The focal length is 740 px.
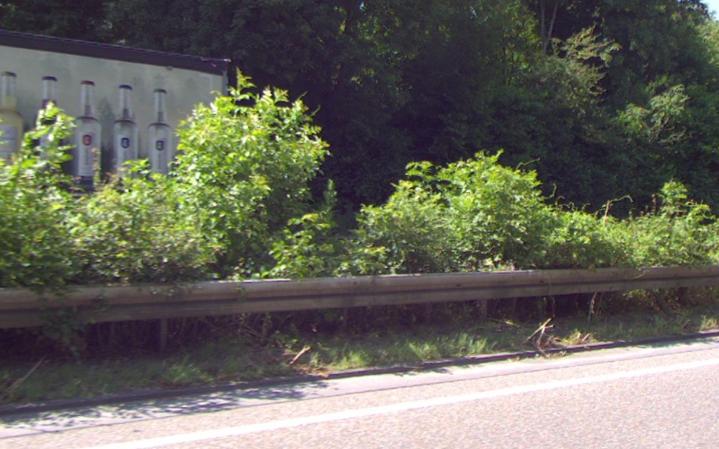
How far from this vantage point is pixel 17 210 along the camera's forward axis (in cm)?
576

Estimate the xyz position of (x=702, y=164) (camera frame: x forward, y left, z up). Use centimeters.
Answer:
(3937, -1739, 297)

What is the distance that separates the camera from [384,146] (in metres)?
28.7

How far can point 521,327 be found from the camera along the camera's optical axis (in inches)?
341

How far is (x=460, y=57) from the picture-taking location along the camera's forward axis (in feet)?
99.3

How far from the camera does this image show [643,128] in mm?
37938

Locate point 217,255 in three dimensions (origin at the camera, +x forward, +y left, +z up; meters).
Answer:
(7.17, 1.39, -0.29)

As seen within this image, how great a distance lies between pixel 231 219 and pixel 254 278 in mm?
780

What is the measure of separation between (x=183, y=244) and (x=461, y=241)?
388cm

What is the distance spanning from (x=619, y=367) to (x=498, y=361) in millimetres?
1139

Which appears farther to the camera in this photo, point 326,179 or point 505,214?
point 505,214

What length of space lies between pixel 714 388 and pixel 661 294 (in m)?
4.63

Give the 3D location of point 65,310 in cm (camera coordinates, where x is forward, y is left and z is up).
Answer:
(589, 240, -67)

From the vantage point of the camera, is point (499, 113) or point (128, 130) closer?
point (128, 130)

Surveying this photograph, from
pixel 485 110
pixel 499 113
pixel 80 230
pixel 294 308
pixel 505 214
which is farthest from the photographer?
pixel 499 113

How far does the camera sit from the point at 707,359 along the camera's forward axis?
8017 mm

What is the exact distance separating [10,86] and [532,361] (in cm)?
969

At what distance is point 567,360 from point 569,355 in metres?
0.32

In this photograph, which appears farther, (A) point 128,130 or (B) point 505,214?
(A) point 128,130

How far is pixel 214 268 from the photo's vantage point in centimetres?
731

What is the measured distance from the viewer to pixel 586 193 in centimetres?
3550

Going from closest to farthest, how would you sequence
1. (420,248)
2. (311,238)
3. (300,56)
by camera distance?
(311,238), (420,248), (300,56)

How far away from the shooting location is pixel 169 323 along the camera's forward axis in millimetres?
7160
